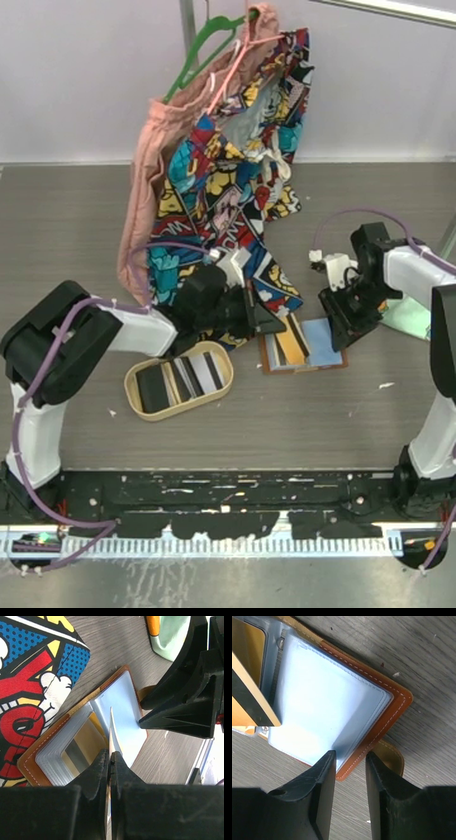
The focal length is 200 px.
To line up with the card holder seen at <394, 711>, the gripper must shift right.
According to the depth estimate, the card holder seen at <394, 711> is 11.5 centimeters from the camera.
